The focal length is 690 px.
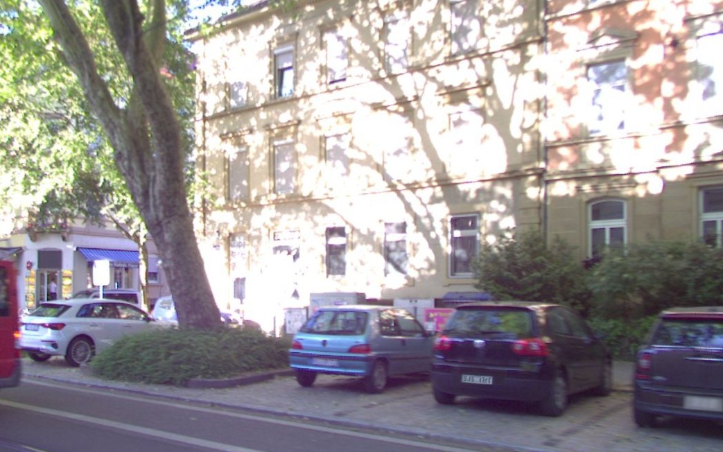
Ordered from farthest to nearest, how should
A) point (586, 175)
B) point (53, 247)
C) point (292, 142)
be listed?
point (53, 247)
point (292, 142)
point (586, 175)

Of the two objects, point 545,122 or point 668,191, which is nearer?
point 668,191

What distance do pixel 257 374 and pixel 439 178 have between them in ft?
40.9

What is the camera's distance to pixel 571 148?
20.9 m

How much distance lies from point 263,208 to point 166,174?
1416 centimetres

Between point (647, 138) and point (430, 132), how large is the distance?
630 centimetres

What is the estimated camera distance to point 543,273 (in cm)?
1791

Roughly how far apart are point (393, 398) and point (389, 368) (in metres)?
0.86

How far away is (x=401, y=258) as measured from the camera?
77.3 feet

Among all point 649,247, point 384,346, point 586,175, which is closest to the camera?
point 384,346

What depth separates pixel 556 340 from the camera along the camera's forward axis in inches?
358

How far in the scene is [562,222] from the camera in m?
20.8

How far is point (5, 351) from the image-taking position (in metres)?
7.55

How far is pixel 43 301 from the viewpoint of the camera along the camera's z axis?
8.15 metres

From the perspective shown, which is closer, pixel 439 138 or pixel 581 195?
pixel 581 195

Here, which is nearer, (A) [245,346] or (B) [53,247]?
(A) [245,346]

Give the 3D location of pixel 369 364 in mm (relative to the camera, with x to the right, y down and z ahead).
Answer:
(96, 2058, 10653)

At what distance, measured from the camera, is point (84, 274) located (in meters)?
37.1

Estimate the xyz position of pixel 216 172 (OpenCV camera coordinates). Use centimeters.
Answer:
(-599, -215, 2823)

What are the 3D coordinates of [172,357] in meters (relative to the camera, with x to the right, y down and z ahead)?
(-3.32, 2.24, 11.72)

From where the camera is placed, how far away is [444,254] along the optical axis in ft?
74.2

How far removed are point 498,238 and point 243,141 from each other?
11.1 meters

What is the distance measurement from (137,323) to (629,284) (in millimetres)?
10815
